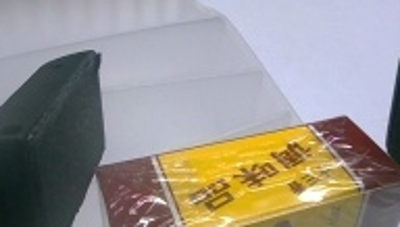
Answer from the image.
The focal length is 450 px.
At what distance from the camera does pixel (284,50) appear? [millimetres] 353
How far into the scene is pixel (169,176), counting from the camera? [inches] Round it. 4
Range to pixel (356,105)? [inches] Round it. 12
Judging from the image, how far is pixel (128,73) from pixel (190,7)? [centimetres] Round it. 7
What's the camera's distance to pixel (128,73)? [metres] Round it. 0.24
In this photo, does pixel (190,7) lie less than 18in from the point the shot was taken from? yes
